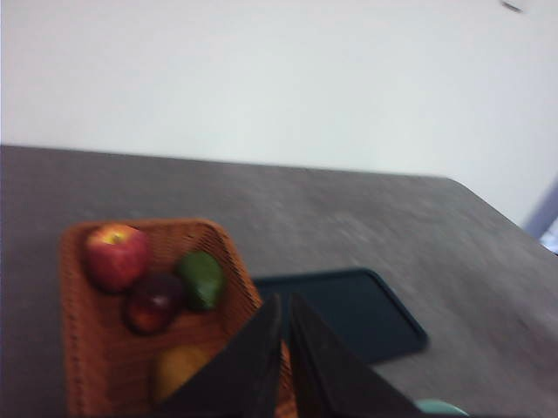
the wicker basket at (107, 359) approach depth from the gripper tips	21.4 centimeters
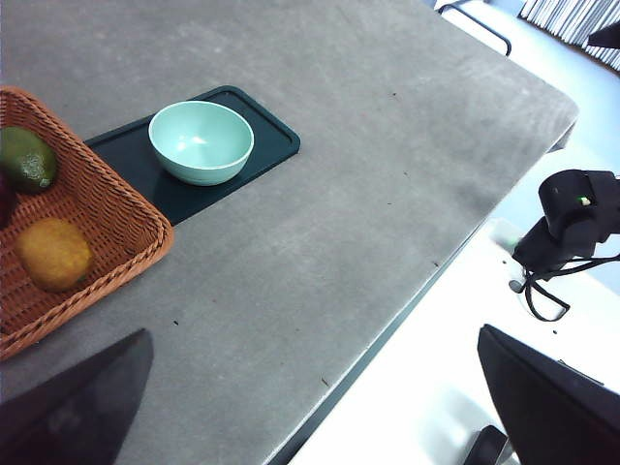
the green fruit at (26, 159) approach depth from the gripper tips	33.6 centimeters
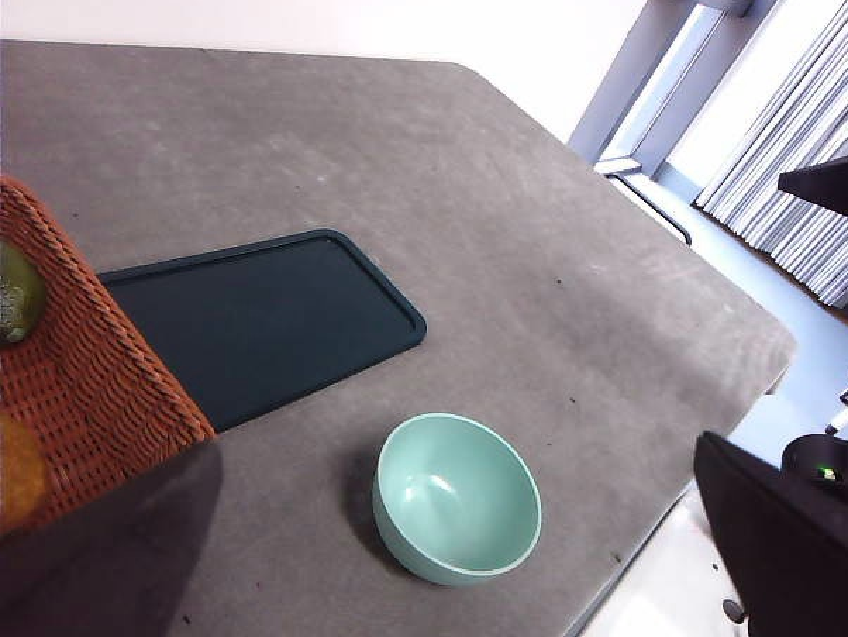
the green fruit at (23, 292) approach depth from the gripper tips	26.7 centimeters
